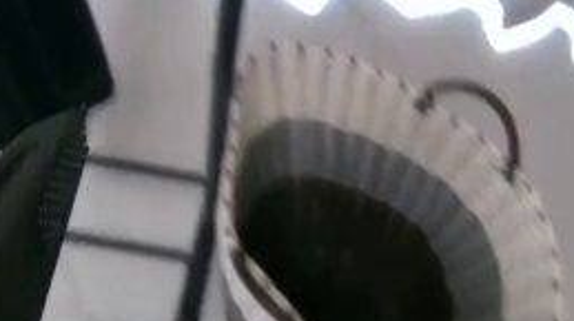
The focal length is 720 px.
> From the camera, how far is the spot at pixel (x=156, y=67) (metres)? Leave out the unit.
1.33
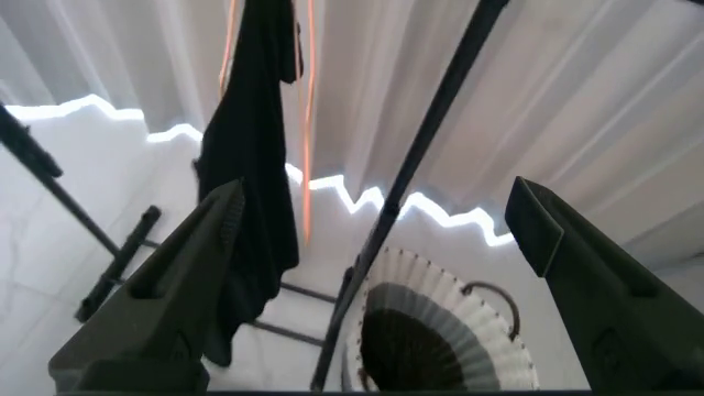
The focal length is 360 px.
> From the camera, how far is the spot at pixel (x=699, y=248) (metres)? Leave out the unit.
1.05
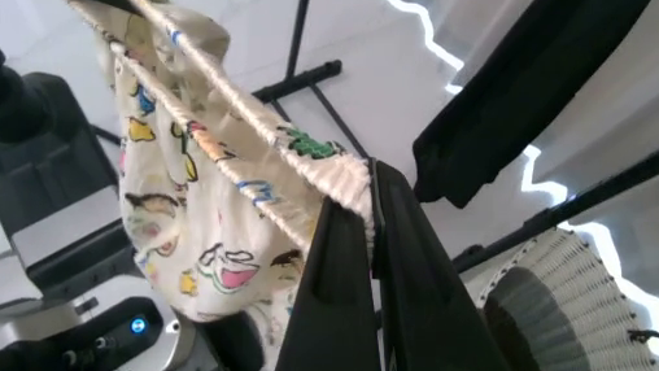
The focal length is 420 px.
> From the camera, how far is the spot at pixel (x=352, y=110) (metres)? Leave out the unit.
1.32
